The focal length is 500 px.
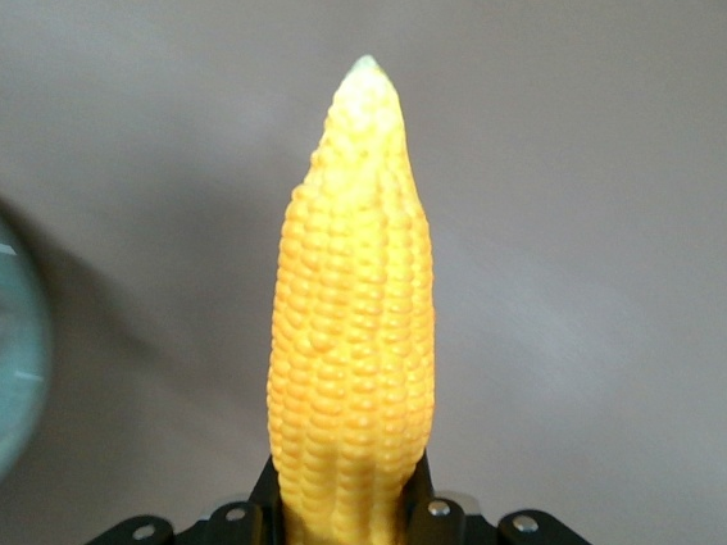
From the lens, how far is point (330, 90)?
32.3cm

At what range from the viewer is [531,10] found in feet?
1.059

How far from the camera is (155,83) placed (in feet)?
1.051

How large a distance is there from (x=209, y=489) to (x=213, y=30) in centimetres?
30.0

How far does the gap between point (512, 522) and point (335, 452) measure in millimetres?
44

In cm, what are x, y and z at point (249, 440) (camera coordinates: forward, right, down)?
(33.3, -7.7, 11.3)

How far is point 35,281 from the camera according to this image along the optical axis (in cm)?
32.3

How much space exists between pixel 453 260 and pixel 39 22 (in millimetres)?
300

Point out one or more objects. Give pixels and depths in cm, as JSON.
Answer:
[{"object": "corn", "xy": [355, 312], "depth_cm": 11.9}]

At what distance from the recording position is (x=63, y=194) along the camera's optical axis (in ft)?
1.057

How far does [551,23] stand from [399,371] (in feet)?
0.979

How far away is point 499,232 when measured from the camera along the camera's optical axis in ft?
1.082

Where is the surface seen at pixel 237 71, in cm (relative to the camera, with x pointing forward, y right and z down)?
(32.1, -8.0, -12.8)

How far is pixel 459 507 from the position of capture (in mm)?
116

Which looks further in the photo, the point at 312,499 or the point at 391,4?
the point at 391,4

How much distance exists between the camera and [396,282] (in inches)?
4.73
